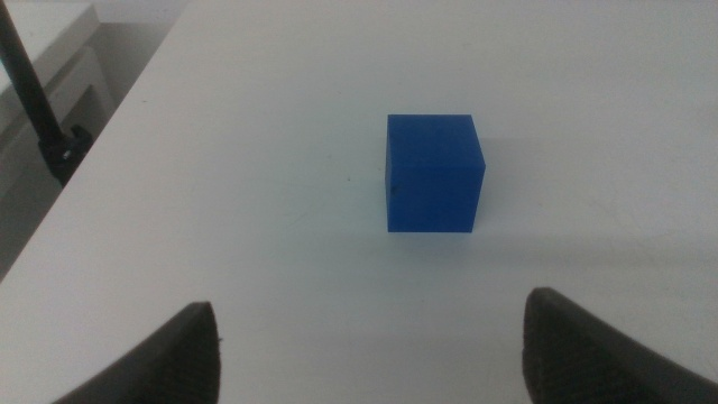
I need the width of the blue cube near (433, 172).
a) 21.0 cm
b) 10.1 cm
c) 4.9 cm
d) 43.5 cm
c
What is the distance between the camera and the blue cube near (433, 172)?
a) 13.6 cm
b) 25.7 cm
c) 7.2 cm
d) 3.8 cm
b
